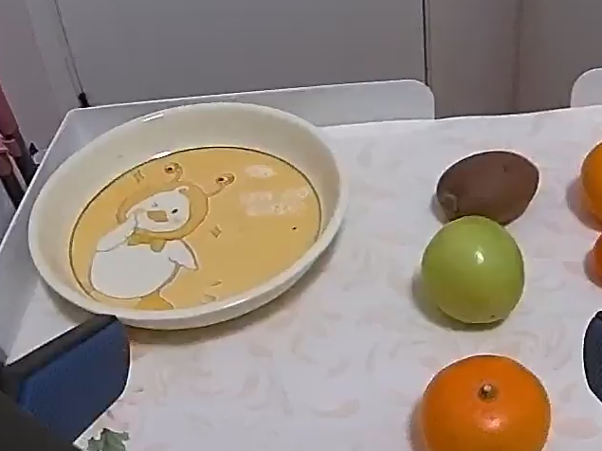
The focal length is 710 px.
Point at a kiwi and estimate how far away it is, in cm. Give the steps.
Position in the image: (484, 184)
Edges: (438, 183), (536, 189)
Apparent size = sqrt((536 - 438)^2 + (189 - 183)^2) = 98 px
Real size: about 6.2 cm
Distance = focal length * real size / apparent size = 710 * 6.2 / 98 = 44.9 cm
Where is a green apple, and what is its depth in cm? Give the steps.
Position in the image: (473, 261)
Edges: (472, 216), (472, 323)
Apparent size = 323 - 216 = 107 px
Real size: about 5.5 cm
Distance = focal length * real size / apparent size = 710 * 5.5 / 107 = 36.5 cm
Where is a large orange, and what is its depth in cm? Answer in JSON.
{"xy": [484, 415], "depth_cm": 28.1}
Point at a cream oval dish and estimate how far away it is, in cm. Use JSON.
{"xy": [189, 214], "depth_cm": 45.3}
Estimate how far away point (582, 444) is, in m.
0.306
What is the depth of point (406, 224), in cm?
44.2
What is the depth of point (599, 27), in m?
0.946
